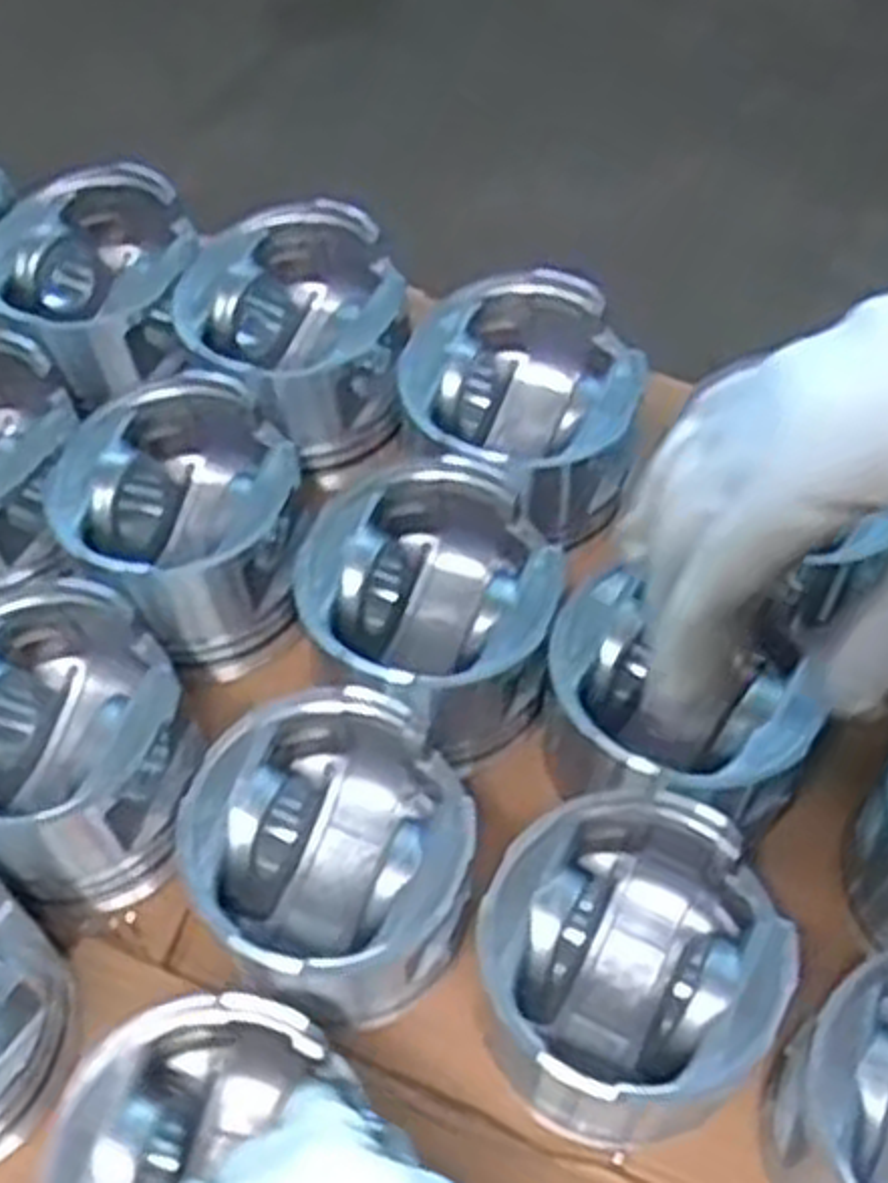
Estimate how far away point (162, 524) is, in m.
0.593
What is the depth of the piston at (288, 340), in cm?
68.7
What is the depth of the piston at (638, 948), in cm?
51.5
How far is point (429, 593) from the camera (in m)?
0.552
